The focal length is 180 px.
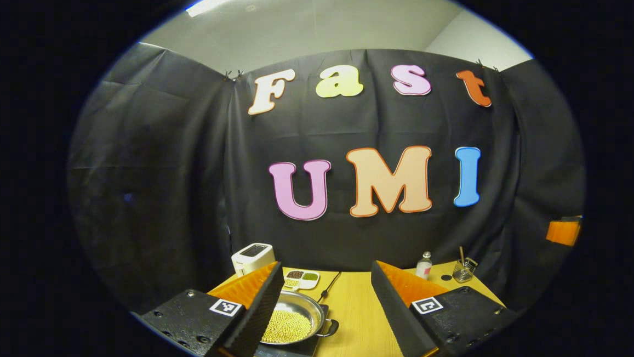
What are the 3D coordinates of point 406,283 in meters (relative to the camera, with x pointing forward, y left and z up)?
(0.089, -0.062, -0.082)

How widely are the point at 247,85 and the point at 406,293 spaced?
44.20 inches

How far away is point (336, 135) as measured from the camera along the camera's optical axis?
687 millimetres

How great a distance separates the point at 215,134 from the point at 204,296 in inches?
36.91

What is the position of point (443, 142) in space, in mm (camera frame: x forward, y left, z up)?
(567, -511, 178)

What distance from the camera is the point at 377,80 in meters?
0.639

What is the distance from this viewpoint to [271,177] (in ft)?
2.535

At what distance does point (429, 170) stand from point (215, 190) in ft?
3.267

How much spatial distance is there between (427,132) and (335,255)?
2.348 ft

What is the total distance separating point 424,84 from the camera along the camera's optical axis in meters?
0.579

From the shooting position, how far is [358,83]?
2.174 ft

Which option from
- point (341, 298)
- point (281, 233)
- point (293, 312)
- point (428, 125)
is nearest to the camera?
point (293, 312)

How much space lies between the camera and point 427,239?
1.968 ft

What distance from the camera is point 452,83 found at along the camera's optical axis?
1.726ft

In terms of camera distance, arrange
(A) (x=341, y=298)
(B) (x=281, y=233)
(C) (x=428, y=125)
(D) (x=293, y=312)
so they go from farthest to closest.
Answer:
(B) (x=281, y=233) > (C) (x=428, y=125) > (A) (x=341, y=298) > (D) (x=293, y=312)

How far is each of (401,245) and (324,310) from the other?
1.451 ft

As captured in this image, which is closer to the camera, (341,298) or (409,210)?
(341,298)

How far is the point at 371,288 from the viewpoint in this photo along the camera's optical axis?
54.1 cm

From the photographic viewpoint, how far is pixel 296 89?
2.428 feet

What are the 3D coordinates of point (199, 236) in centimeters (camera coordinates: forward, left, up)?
(63.9, 55.2, -29.4)

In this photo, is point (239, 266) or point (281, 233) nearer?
point (239, 266)

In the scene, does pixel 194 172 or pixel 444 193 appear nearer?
pixel 444 193

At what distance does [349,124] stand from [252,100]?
1.797ft
